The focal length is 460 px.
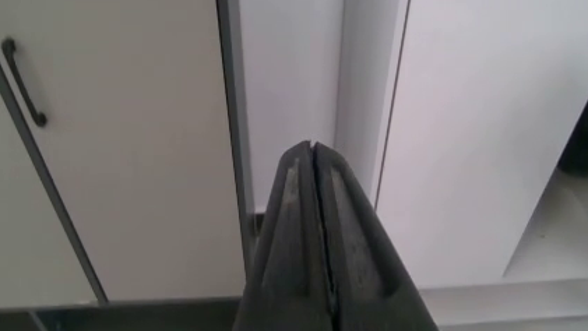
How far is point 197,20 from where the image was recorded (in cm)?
38.4

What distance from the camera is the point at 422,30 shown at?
0.395 m

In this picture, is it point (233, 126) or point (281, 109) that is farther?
point (281, 109)

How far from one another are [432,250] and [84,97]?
1.428 feet

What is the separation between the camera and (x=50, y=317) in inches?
25.20

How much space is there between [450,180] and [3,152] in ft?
1.533

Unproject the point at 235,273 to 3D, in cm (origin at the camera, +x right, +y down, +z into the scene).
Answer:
(-7.6, 13.9, 58.2)

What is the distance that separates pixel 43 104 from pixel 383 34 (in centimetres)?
32.3

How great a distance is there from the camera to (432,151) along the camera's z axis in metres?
0.476

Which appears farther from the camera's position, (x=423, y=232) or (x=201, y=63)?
(x=423, y=232)

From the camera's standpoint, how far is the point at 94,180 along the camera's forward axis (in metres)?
0.476

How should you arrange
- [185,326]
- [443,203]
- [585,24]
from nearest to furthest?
[585,24] < [443,203] < [185,326]

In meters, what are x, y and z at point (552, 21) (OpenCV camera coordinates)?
(0.220, -0.122, 0.398)

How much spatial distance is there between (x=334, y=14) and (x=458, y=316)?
18.69 inches

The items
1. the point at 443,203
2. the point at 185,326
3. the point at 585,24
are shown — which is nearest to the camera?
the point at 585,24

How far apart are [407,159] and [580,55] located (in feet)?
0.586

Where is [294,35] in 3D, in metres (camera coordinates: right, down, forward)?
(-0.001, -0.174, 0.619)

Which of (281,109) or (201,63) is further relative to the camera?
(281,109)

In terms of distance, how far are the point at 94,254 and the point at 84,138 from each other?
0.568 feet

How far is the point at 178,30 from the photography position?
0.387m

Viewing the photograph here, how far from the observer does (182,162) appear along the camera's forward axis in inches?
18.46

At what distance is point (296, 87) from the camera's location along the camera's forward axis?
0.664 m

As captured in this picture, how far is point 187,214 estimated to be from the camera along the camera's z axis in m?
0.513
